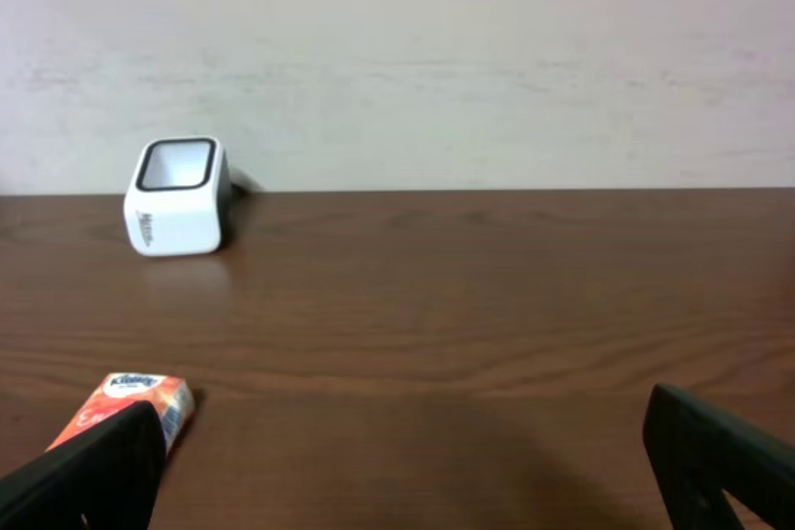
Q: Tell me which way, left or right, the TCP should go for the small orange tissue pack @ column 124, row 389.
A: Hmm, left.
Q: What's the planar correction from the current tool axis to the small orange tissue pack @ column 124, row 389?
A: Move the gripper 16.6 centimetres left and 12.0 centimetres down.
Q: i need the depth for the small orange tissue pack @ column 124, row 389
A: 29.1 centimetres from the camera.
